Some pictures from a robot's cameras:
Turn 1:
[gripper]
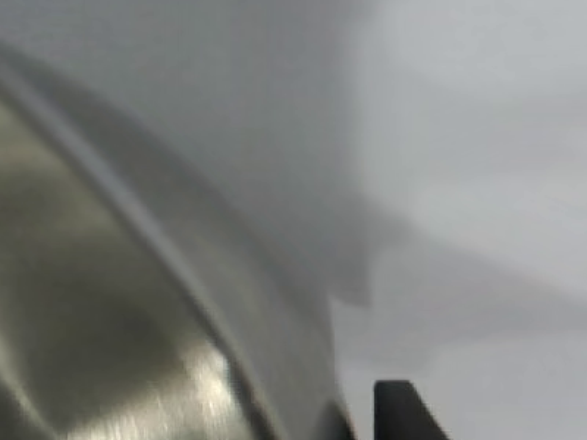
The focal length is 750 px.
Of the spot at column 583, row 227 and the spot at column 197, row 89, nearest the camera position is the spot at column 583, row 227.
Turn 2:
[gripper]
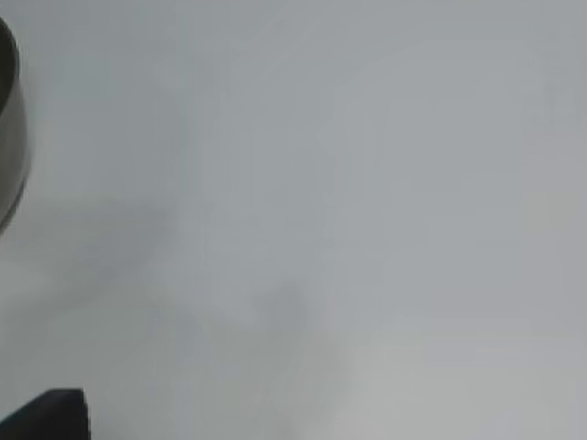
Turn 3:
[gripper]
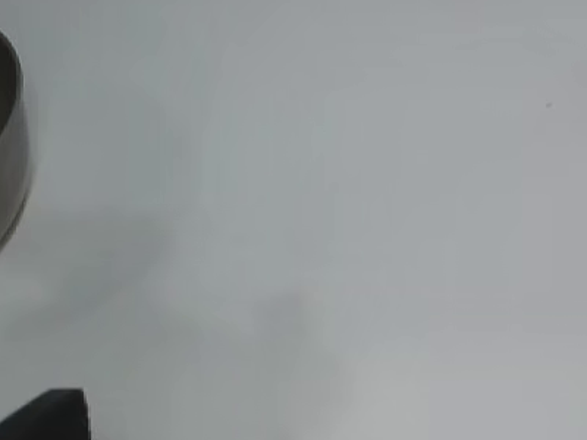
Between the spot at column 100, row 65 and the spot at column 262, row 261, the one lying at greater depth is the spot at column 100, row 65.
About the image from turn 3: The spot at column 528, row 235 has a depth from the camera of 43.4 cm.
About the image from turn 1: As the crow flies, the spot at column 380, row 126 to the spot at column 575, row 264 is 5.3 cm.
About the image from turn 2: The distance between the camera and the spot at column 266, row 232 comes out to 43.9 cm.
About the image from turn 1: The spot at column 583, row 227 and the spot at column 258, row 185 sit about 7.7 cm from each other.
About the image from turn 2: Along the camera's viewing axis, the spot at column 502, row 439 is 34.6 cm out.
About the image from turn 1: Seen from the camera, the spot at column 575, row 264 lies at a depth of 16.0 cm.
